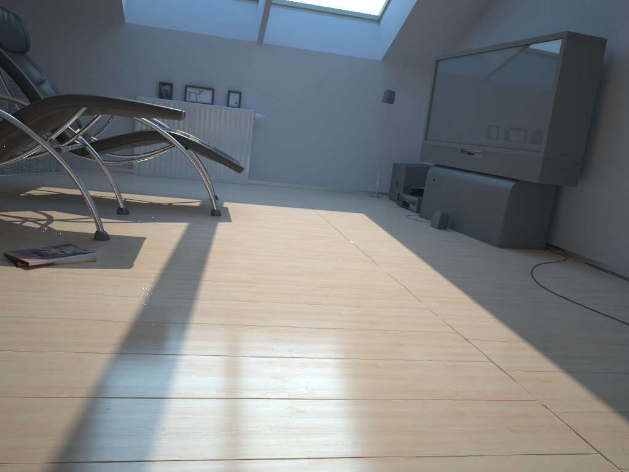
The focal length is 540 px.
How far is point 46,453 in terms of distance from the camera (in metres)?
1.06

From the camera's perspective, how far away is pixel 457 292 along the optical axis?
8.37ft

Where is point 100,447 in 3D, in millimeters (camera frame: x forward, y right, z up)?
(1091, -429, -424)

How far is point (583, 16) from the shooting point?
3.86 meters

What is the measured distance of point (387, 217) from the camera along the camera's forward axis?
4.73m

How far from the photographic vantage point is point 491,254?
360 centimetres

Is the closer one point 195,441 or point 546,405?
point 195,441

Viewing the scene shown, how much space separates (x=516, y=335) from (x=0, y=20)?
3.63 meters

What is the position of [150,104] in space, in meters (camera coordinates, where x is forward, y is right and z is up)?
(2.77, -0.83, 0.67)

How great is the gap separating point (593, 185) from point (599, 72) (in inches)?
28.8

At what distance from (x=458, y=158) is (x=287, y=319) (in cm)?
301

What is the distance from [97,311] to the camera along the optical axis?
1.80 meters

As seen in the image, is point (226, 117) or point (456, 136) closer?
point (456, 136)

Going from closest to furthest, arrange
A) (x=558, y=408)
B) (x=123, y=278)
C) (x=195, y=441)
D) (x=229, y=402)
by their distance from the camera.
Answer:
(x=195, y=441) < (x=229, y=402) < (x=558, y=408) < (x=123, y=278)

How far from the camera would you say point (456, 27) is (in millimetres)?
5502

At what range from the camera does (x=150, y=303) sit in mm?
1935

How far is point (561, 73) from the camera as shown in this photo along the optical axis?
343cm

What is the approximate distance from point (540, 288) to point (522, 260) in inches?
28.4

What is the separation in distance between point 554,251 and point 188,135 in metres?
2.91

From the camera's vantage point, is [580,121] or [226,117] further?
[226,117]

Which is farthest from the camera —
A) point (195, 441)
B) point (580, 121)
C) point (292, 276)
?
point (580, 121)

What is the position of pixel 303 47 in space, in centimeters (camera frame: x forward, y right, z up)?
(587, -12, 204)

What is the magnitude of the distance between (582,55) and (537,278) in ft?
4.91
